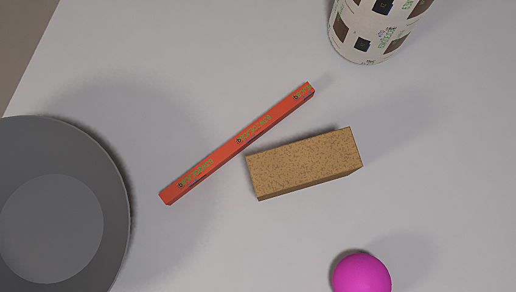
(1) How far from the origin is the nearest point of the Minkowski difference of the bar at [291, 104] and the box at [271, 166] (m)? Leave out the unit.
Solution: 0.015
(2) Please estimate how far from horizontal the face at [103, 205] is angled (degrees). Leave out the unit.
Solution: 49
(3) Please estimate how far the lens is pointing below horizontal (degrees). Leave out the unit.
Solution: 79
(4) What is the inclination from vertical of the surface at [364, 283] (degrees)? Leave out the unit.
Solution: 81
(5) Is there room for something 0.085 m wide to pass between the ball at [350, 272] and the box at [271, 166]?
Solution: nope
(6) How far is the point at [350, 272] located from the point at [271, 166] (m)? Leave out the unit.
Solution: 0.094
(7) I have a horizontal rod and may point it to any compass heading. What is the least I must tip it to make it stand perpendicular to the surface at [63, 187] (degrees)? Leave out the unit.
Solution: 90
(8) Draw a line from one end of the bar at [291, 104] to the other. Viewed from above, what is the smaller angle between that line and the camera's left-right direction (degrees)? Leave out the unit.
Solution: 38
